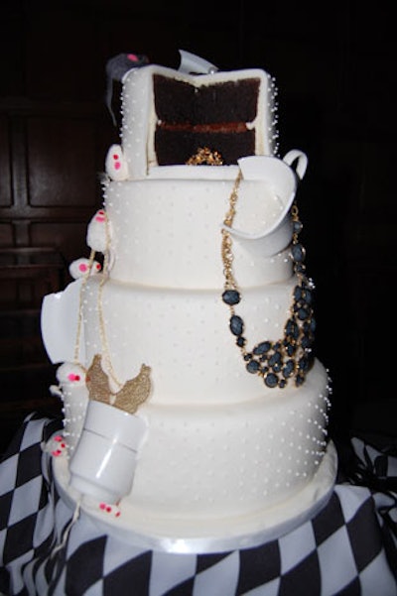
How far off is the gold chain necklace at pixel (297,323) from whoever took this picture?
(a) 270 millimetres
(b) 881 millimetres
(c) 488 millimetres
b
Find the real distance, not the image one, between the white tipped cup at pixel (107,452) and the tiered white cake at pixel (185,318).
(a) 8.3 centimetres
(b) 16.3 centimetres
b
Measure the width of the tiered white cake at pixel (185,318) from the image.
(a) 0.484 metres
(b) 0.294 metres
b
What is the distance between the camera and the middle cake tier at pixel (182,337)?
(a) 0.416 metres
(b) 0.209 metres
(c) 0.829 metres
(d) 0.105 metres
c
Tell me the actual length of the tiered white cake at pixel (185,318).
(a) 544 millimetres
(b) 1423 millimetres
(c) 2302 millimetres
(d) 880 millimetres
a
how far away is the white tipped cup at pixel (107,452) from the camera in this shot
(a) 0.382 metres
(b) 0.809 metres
b
